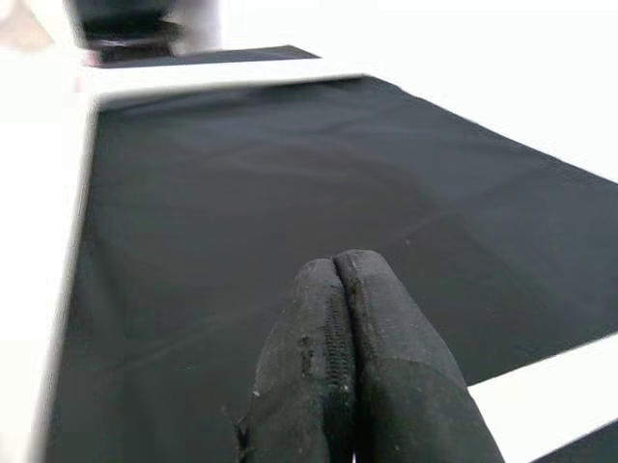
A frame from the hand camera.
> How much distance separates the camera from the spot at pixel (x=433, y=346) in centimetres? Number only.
6.5
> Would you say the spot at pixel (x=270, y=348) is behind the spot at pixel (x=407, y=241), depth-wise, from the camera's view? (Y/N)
N
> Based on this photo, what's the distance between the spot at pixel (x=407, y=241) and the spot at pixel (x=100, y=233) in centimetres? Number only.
22.3
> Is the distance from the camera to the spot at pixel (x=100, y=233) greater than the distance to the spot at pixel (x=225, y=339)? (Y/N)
Y
